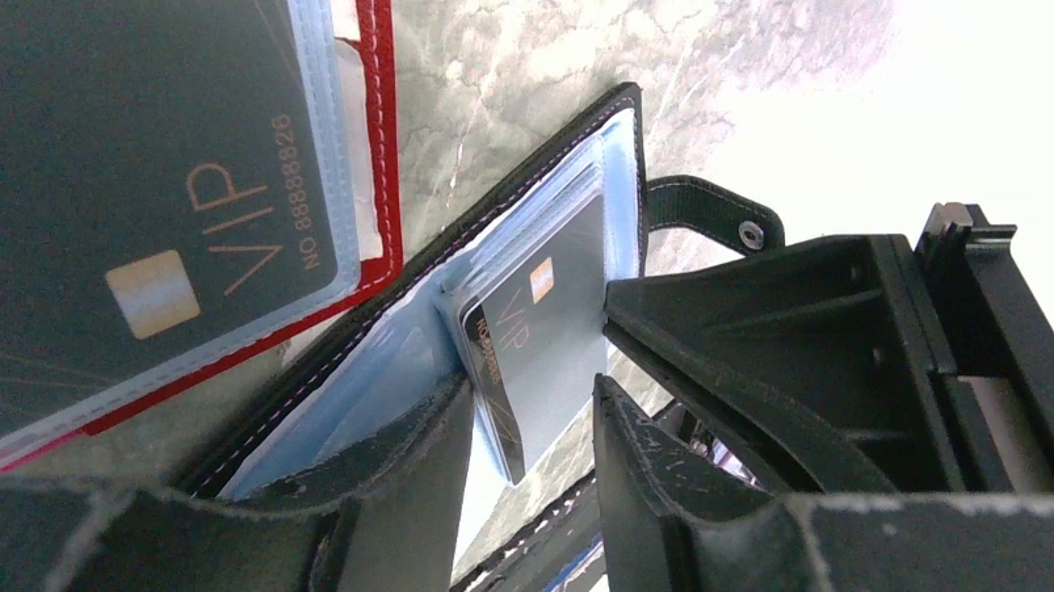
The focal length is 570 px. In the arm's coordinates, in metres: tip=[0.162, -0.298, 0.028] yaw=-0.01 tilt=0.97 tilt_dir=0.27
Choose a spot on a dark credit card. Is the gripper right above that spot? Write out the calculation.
Dark credit card: pixel (534, 323)
Where the gripper would land: (507, 370)
Error right in the image ≈ 0.012 m
Error up in the image ≈ 0.009 m
Image right, in the arm's axes = (cos(yaw), sin(yaw)) = (cos(-0.01), sin(-0.01)) = (1.000, -0.010)
Image up, in the arm's axes = (-sin(yaw), cos(yaw)) = (0.010, 1.000)
Move = error right × image right + error up × image up = 0.012 × (1.000, -0.010) + 0.009 × (0.010, 1.000) = (0.012, 0.009) m
Goal = tip + move = (0.162, -0.298) + (0.012, 0.009) = (0.174, -0.289) m
Distance to move = √(0.012² + 0.009²) = 0.015 m
Lined up (within 0.02 m)? 0.015 < 0.02, so yes
